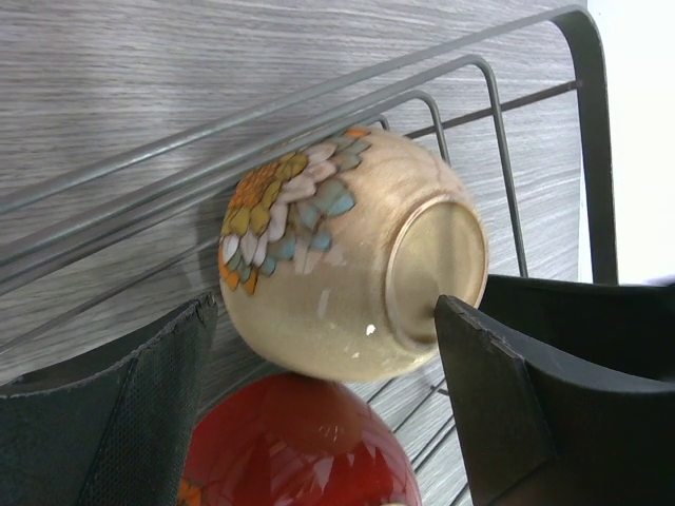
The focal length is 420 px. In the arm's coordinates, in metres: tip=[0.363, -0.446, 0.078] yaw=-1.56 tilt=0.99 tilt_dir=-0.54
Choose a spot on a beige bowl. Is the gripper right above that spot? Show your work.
Beige bowl: pixel (348, 232)
Spot straight below the gripper: (329, 305)
Gap right in the picture ~ -0.008 m, after correcting for the viewing angle (in raw pixels, the point is right of the landing spot)
Gap up in the picture ~ 0.026 m
Picture right, in the arm's axes = (cos(yaw), sin(yaw)) = (cos(-1.56), sin(-1.56)) = (0.011, -1.000)
Picture up, in the arm's axes = (-sin(yaw), cos(yaw)) = (1.000, 0.011)
Move = gap right * picture right + gap up * picture up = -0.008 * (0.011, -1.000) + 0.026 * (1.000, 0.011) = (0.026, 0.008) m
Target = tip + move = (0.363, -0.446) + (0.026, 0.008) = (0.389, -0.438) m
Length of the move = sqrt(0.026**2 + 0.008**2) = 0.027 m
Lined up (within 0.02 m)? 0.027 >= 0.02, so no
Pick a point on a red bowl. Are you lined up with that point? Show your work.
Red bowl: pixel (293, 440)
Spot straight below the gripper: (329, 305)
Gap right in the picture ~ -0.013 m
Gap up in the picture ~ -0.048 m
Picture right, in the arm's axes = (cos(yaw), sin(yaw)) = (cos(-1.56), sin(-1.56)) = (0.011, -1.000)
Picture up, in the arm's axes = (-sin(yaw), cos(yaw)) = (1.000, 0.011)
Move = gap right * picture right + gap up * picture up = -0.013 * (0.011, -1.000) + (-0.048) * (1.000, 0.011) = (-0.048, 0.012) m
Target = tip + move = (0.363, -0.446) + (-0.048, 0.012) = (0.315, -0.434) m
Length of the move = sqrt((-0.048)**2 + 0.012**2) = 0.049 m
Lined up (within 0.02 m)? 0.049 >= 0.02, so no
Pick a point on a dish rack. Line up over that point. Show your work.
Dish rack: pixel (69, 241)
Spot straight below the gripper: (329, 305)
Gap right in the picture ~ -0.072 m
Gap up in the picture ~ 0.023 m
Picture right, in the arm's axes = (cos(yaw), sin(yaw)) = (cos(-1.56), sin(-1.56)) = (0.011, -1.000)
Picture up, in the arm's axes = (-sin(yaw), cos(yaw)) = (1.000, 0.011)
Move = gap right * picture right + gap up * picture up = -0.072 * (0.011, -1.000) + 0.023 * (1.000, 0.011) = (0.022, 0.072) m
Target = tip + move = (0.363, -0.446) + (0.022, 0.072) = (0.385, -0.374) m
Length of the move = sqrt(0.022**2 + 0.072**2) = 0.075 m
Lined up already (within 0.02 m)? 0.075 >= 0.02, so no
